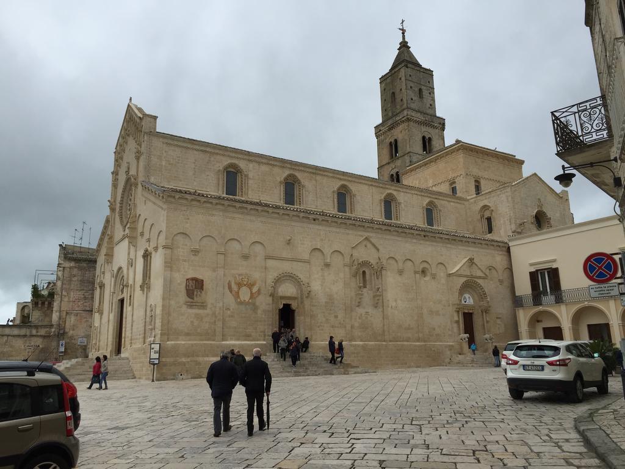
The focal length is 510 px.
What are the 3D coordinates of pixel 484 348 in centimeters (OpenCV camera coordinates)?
(1144, 758, 3388)

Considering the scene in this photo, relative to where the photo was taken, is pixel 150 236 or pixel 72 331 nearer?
pixel 150 236

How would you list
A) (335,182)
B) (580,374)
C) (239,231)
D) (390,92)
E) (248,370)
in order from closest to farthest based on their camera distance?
(248,370) < (580,374) < (239,231) < (335,182) < (390,92)

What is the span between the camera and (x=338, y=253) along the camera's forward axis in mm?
29609

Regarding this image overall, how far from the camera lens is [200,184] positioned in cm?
2936

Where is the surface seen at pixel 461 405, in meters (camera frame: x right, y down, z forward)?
(3.53, 4.05, 12.08)

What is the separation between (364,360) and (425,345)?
4.83 meters

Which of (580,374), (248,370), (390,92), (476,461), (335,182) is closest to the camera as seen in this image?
(476,461)

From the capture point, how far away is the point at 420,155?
1938 inches

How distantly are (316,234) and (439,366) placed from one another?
11186 mm

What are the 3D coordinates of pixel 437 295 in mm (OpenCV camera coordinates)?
(8040, 3951, 32781)

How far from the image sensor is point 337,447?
7816mm

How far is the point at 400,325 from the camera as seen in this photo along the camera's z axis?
30578mm

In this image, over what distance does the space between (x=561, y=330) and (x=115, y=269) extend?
2925 cm

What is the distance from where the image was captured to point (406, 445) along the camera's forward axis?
7781mm

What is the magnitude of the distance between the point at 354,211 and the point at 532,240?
501 inches

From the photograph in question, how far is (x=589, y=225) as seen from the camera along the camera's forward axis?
106 ft

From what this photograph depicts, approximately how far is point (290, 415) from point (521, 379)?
222 inches

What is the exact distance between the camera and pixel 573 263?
108ft

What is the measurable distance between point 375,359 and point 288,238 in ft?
27.7

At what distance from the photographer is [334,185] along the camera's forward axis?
3388cm

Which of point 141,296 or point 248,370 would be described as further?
point 141,296
